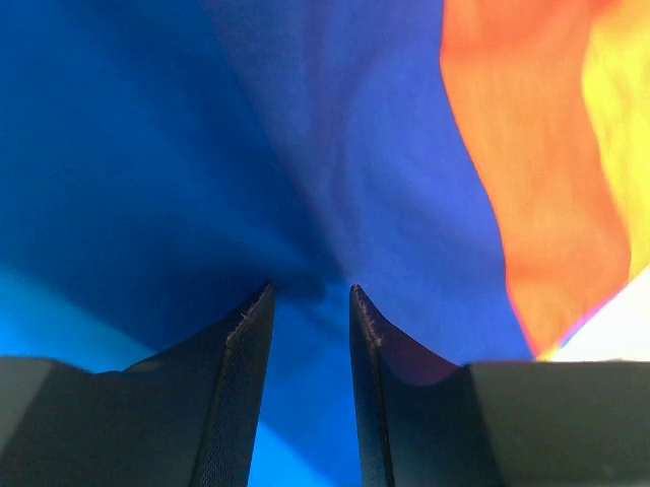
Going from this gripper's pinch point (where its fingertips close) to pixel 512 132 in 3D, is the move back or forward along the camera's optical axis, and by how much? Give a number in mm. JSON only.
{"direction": "forward", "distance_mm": 23}

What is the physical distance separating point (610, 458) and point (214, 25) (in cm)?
11.8

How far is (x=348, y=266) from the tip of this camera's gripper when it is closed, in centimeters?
1.9

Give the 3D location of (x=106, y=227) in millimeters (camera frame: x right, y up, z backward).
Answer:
(-62, 6, -112)

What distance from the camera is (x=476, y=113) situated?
0.531ft

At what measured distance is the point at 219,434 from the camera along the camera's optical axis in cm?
7.3

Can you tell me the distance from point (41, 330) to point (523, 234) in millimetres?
202

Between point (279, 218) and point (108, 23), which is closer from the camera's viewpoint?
point (108, 23)

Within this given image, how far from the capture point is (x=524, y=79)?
162mm

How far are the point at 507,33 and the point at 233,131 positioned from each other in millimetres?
113

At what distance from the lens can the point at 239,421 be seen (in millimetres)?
89

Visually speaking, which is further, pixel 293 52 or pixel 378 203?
pixel 378 203

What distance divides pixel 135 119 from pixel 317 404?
0.132 m

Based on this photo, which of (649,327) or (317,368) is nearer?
(317,368)

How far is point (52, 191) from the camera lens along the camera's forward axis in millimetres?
102

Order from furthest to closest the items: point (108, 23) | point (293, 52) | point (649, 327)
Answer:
point (649, 327) → point (293, 52) → point (108, 23)

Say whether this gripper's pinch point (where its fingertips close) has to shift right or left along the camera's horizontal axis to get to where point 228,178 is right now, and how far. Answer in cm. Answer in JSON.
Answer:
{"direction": "left", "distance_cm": 2.4}

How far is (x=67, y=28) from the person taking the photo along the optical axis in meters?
0.091

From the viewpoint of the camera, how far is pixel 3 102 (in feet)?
0.299

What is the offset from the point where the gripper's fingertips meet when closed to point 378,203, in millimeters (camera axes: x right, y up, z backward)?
(26, 33, -3)

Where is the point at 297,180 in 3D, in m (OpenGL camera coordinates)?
(-0.009, 0.022, -0.132)

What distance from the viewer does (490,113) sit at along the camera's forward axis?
0.540 feet

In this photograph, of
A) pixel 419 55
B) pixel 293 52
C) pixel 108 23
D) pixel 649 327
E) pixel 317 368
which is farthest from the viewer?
pixel 649 327

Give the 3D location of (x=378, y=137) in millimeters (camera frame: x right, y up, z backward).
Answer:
(19, 40, -143)

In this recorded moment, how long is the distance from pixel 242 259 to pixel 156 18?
73 mm

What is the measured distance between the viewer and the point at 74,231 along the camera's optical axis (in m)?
0.108

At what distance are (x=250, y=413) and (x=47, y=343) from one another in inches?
2.53
